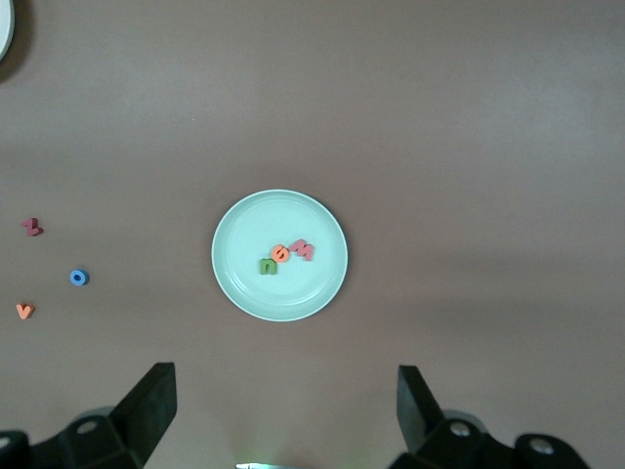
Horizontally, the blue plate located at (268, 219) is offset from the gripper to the left.
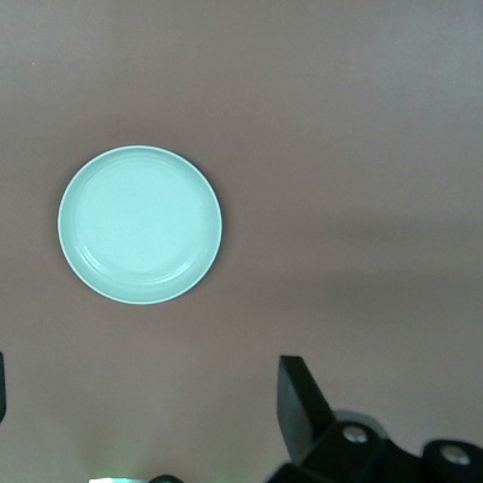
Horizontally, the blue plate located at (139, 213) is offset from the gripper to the left.
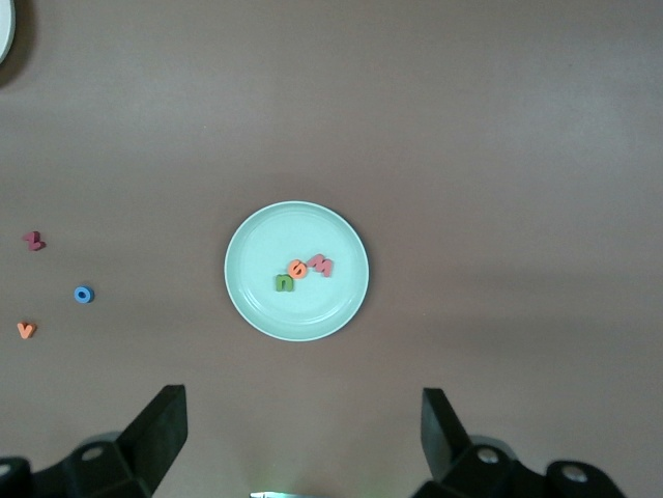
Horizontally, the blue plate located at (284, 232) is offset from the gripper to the left.
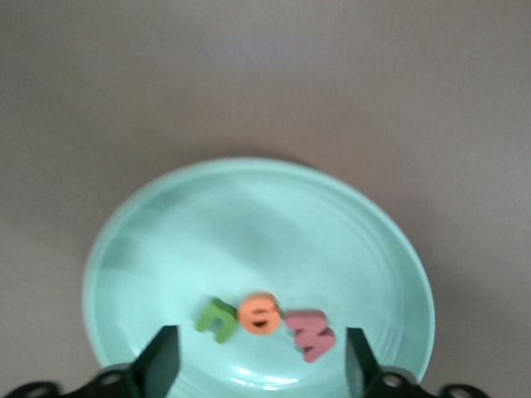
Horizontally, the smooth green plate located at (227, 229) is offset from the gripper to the left.
